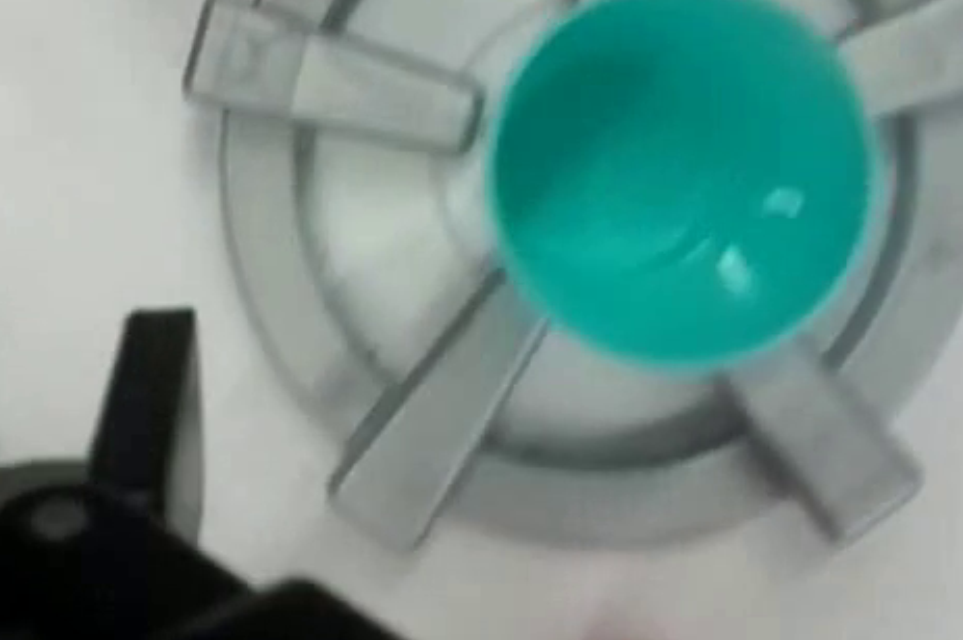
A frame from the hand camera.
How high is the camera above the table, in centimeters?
roughly 27.0 cm
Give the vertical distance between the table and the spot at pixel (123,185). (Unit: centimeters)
roughly 0.0 cm
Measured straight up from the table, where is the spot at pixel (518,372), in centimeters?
roughly 1.5 cm
